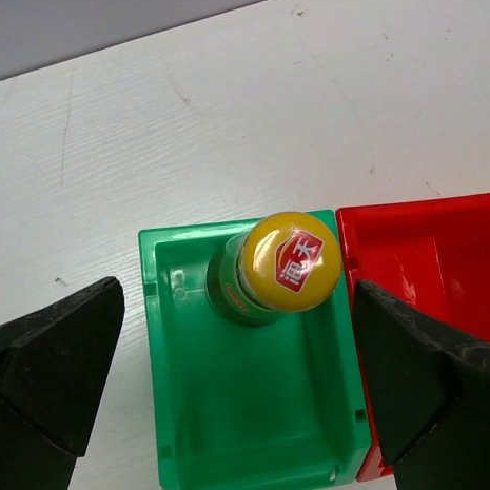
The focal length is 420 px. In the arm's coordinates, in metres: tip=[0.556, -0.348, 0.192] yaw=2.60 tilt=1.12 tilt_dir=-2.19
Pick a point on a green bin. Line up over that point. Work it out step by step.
Green bin: pixel (238, 427)
Spot straight below the gripper: (236, 287)
Gap right in the image ≈ 0.019 m
Gap up in the image ≈ -0.082 m
Image right, in the arm's axes = (cos(yaw), sin(yaw)) = (cos(2.60), sin(2.60)) = (-0.857, 0.516)
Image up, in the arm's axes = (-sin(yaw), cos(yaw)) = (-0.516, -0.857)
Move = gap right * image right + gap up * image up = 0.019 * (-0.857, 0.516) + (-0.082) * (-0.516, -0.857) = (0.026, 0.080) m
New position = tip + move = (0.556, -0.348) + (0.026, 0.080) = (0.582, -0.268) m
Length of the move = sqrt(0.026^2 + 0.080^2) = 0.084 m
Lined up before the move (within 0.02 m)? 0.084 >= 0.02, so no
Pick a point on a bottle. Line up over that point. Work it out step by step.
Bottle: pixel (275, 263)
Spot straight below the gripper: (236, 287)
Gap right in the image ≈ 0.009 m
Gap up in the image ≈ 0.006 m
Image right, in the arm's axes = (cos(yaw), sin(yaw)) = (cos(2.60), sin(2.60)) = (-0.857, 0.516)
Image up, in the arm's axes = (-sin(yaw), cos(yaw)) = (-0.516, -0.857)
Move = gap right * image right + gap up * image up = 0.009 * (-0.857, 0.516) + 0.006 * (-0.516, -0.857) = (-0.011, 0.000) m
New position = tip + move = (0.556, -0.348) + (-0.011, 0.000) = (0.545, -0.348) m
Length of the move = sqrt((-0.011)^2 + 0.000^2) = 0.011 m
Lined up before the move (within 0.02 m)? 0.011 < 0.02, so yes
